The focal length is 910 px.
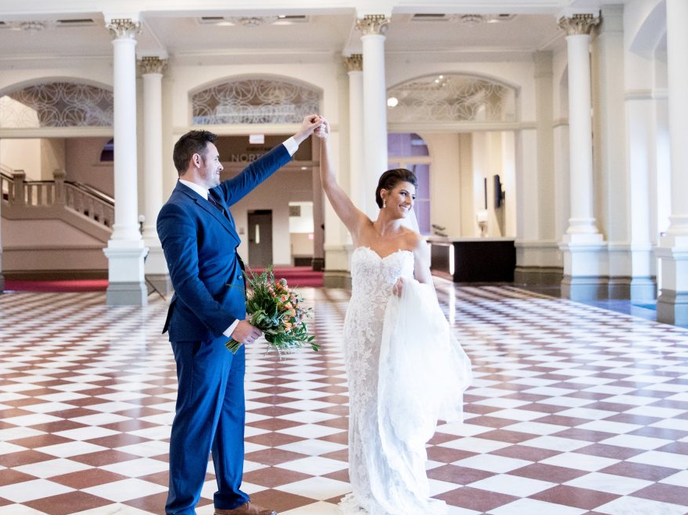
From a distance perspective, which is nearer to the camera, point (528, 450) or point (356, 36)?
point (528, 450)

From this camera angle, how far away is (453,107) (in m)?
20.4

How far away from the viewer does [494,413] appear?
21.3 feet

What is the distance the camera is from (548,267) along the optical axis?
2025 centimetres

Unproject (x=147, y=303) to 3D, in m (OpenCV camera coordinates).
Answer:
(-3.60, 0.83, 16.46)

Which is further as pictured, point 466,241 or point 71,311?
point 466,241

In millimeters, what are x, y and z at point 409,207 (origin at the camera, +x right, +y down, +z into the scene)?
(294, -230, 4157)

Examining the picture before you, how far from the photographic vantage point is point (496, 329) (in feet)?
38.3

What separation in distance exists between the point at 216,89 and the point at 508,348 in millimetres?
11748

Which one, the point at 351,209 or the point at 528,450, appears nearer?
the point at 351,209

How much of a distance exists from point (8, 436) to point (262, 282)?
2880 millimetres

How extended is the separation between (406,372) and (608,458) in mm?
1764

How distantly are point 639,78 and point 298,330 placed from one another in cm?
1313

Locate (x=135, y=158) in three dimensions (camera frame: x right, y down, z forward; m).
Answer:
(-3.96, -1.89, 16.97)

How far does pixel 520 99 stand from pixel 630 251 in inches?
214

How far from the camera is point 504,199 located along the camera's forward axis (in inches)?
984

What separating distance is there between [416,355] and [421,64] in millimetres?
16049

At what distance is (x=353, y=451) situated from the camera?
4178 mm

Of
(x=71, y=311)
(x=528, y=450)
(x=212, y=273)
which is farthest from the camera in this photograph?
(x=71, y=311)

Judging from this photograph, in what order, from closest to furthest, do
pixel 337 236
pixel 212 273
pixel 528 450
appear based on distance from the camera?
pixel 212 273 < pixel 528 450 < pixel 337 236

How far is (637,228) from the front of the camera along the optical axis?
617 inches

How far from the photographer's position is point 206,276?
3720 mm

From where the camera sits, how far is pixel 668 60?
12031 mm
